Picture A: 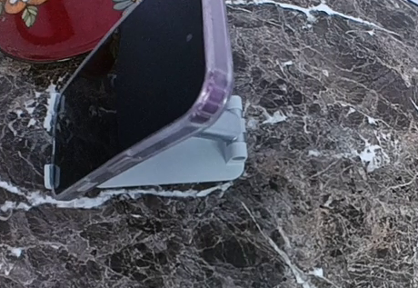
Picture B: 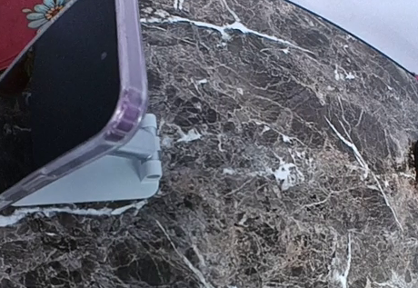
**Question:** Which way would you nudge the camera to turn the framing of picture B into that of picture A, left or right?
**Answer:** Left

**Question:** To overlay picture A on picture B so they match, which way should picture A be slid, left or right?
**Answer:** Left

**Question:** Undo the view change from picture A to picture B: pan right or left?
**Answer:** Left

